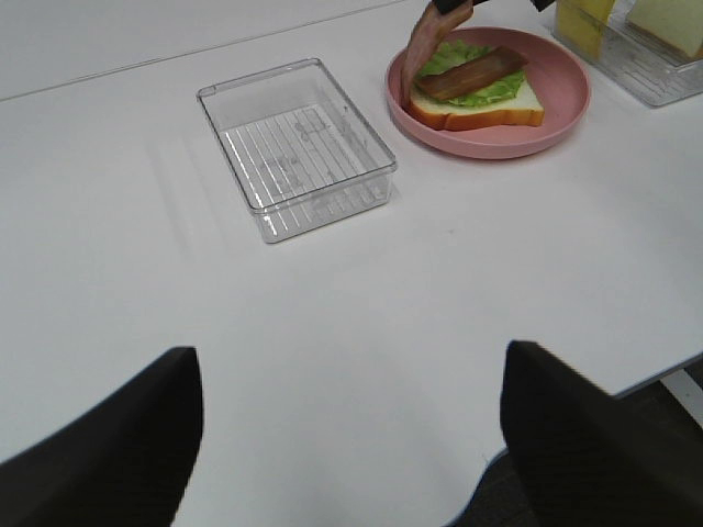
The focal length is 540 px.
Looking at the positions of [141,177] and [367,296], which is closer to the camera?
[367,296]

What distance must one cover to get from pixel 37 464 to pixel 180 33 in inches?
28.65

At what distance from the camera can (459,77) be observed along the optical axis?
567 mm

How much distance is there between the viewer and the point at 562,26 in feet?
2.141

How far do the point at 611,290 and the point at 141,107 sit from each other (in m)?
0.509

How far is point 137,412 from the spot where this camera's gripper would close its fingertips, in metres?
0.047

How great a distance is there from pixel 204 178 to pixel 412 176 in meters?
0.202

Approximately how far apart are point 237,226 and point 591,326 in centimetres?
30.2

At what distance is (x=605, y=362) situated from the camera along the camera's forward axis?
38.8 centimetres

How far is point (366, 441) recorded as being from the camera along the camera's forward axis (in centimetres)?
35.7

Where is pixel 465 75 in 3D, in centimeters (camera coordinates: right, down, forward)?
(12.1, -17.2, 56.9)

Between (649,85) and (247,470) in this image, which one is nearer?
(247,470)

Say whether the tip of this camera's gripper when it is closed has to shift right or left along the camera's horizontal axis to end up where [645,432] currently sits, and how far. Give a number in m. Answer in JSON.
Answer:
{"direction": "right", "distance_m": 0.044}

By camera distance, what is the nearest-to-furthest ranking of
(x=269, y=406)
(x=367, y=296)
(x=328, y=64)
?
1. (x=269, y=406)
2. (x=367, y=296)
3. (x=328, y=64)

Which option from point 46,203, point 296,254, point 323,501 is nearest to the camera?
point 323,501

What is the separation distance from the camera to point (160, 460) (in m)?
0.097

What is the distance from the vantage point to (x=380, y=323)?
416 mm

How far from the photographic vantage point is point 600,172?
1.693 feet

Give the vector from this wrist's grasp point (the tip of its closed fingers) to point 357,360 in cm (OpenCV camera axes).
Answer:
(0.6, 5.7, 27.5)

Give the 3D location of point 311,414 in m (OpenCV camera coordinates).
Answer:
(-0.026, 0.119, 0.371)

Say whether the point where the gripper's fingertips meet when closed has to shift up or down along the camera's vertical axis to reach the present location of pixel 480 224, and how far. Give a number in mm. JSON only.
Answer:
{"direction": "up", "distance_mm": 45}

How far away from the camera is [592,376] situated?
382 millimetres

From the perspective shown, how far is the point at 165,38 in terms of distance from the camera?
27.69 inches

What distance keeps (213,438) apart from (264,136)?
0.316m

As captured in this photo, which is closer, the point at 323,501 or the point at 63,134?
the point at 323,501

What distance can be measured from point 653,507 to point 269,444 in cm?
32.2

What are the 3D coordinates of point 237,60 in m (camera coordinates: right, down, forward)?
(-0.136, -0.218, 0.665)
